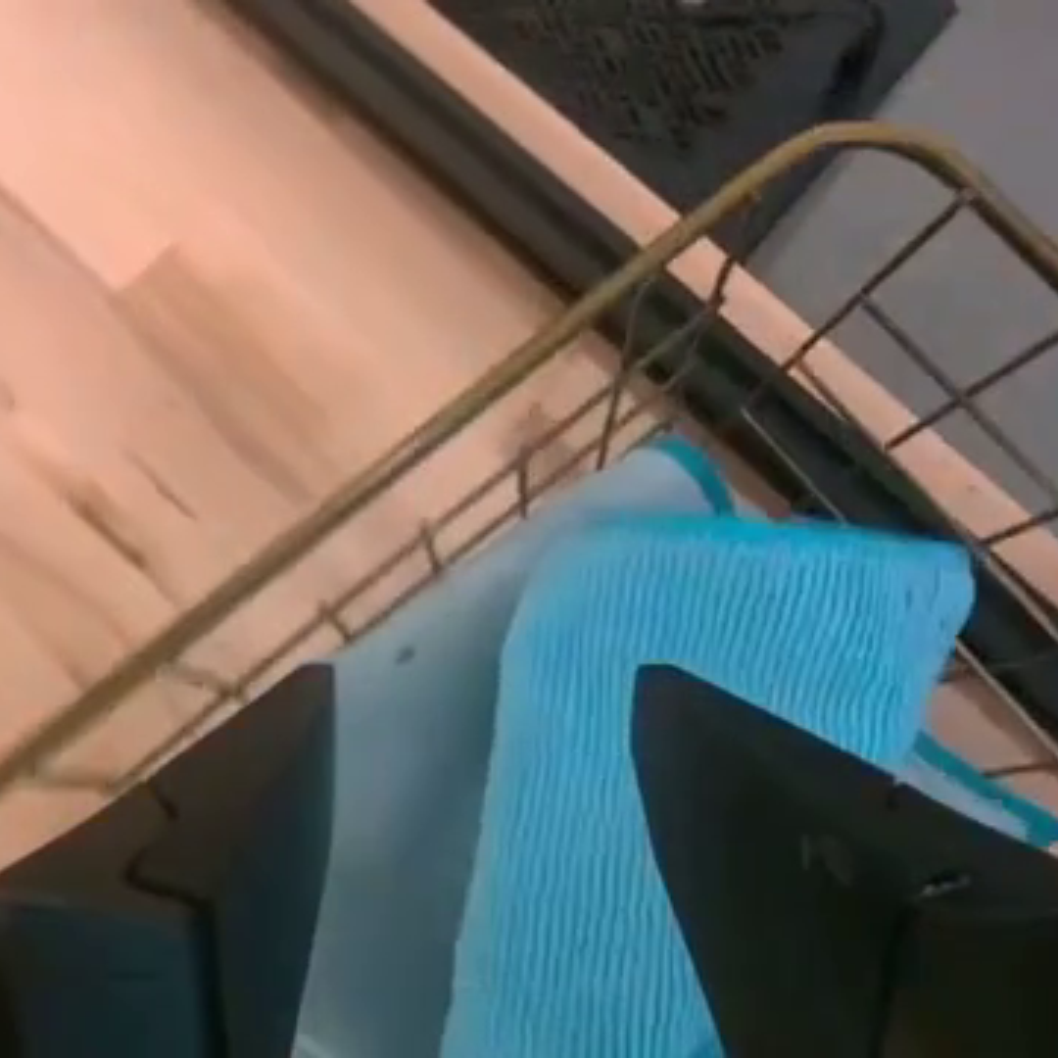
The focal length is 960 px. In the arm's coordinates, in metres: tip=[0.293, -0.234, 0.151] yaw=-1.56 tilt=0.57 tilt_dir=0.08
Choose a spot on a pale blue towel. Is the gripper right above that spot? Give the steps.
Pale blue towel: pixel (386, 771)
Spot straight below the gripper: (468, 714)
Gap right in the image: about -0.016 m
Gap up in the image: about -0.012 m
Image right, in the arm's axes = (cos(yaw), sin(yaw)) = (cos(-1.56), sin(-1.56)) = (0.011, -1.000)
Image up, in the arm's axes = (-sin(yaw), cos(yaw)) = (1.000, 0.011)
Move = gap right * image right + gap up * image up = -0.016 * (0.011, -1.000) + (-0.012) * (1.000, 0.011) = (-0.012, 0.016) m
Target = tip + move = (0.293, -0.234) + (-0.012, 0.016) = (0.281, -0.218) m
Distance to move = sqrt((-0.012)^2 + 0.016^2) = 0.02000 m
Lined up (within 0.02 m)? 0.02000 >= 0.02, so no
